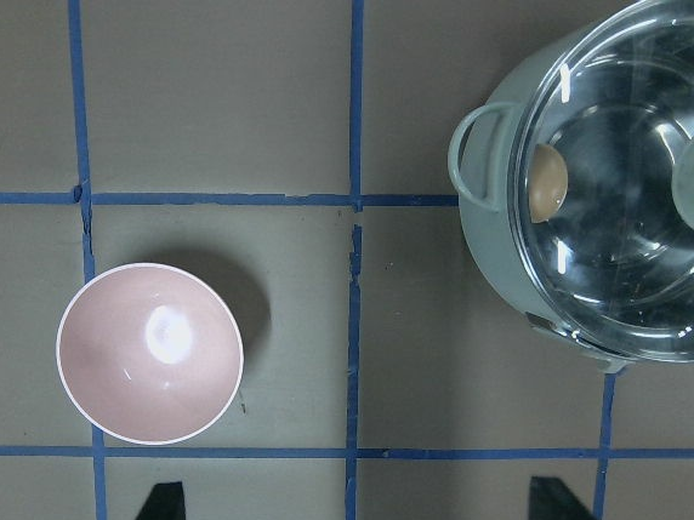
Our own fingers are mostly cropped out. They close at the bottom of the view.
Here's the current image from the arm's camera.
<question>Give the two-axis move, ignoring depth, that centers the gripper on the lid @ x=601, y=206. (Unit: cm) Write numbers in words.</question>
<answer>Twenty-three centimetres to the right, then nine centimetres up</answer>
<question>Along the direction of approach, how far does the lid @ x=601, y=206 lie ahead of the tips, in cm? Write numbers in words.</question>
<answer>Thirty-two centimetres</answer>
